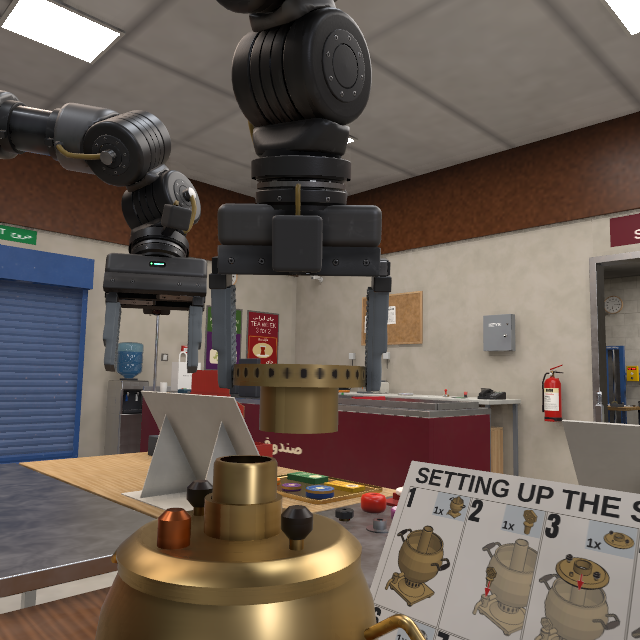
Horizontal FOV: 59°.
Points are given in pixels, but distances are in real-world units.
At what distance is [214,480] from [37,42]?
457.4 cm

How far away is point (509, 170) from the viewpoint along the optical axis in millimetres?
5702

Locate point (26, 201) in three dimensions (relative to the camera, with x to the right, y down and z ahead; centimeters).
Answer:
(-285.0, -115.1, 546.9)

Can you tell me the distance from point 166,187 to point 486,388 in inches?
207.15

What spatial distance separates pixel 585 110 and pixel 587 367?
224.7 cm

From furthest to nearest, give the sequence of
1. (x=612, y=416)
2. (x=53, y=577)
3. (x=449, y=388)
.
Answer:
(x=612, y=416) > (x=449, y=388) > (x=53, y=577)

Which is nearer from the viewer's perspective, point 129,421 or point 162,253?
point 162,253

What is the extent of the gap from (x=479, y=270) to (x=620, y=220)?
4.605 feet

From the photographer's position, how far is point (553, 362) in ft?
17.256

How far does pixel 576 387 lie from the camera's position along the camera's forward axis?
16.705 ft

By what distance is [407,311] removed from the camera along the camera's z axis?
649.9 cm

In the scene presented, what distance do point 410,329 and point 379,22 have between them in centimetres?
348.3

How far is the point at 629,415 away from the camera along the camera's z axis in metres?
9.119

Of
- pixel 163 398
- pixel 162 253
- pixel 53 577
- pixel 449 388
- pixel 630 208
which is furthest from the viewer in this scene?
pixel 449 388

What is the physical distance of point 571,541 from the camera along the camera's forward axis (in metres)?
0.512

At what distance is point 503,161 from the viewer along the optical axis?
5.758 m

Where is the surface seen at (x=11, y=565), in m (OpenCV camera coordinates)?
(-0.497, 0.396, 0.908)

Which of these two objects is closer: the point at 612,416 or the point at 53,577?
the point at 53,577

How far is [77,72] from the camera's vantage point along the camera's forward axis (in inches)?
174.29

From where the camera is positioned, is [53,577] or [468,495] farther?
[53,577]

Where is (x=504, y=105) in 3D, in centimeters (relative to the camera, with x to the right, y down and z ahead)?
(157.9, -183.5, 481.9)

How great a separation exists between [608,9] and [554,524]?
157.44 inches

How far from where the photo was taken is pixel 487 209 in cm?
584.3
